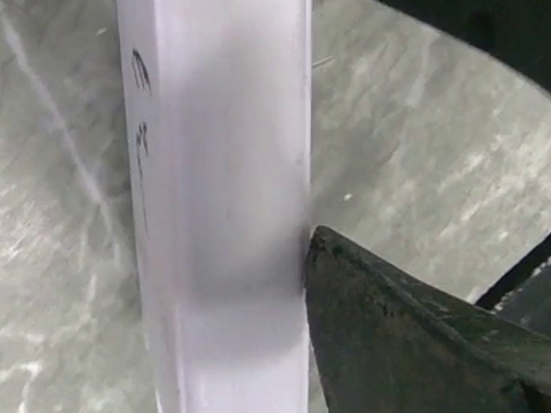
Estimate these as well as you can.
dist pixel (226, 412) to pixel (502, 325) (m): 0.08
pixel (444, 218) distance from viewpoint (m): 0.28
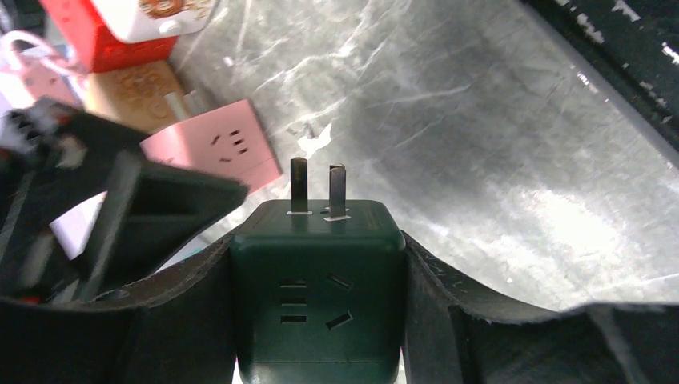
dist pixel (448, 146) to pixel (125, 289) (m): 0.14
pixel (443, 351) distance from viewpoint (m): 0.08
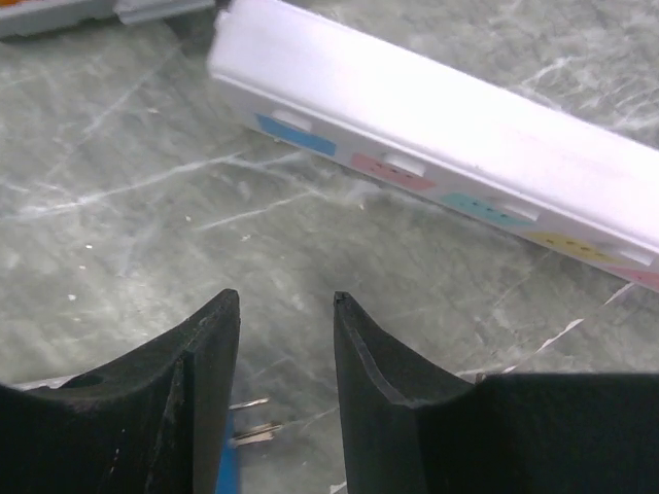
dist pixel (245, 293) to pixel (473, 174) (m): 0.12
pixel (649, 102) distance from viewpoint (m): 0.23
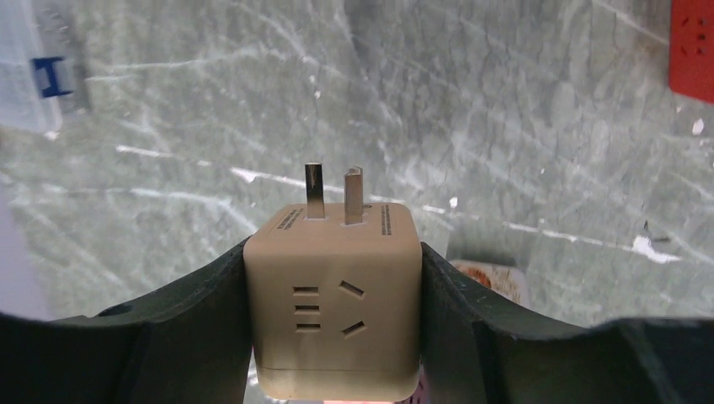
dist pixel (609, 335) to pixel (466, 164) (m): 0.22
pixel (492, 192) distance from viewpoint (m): 0.25
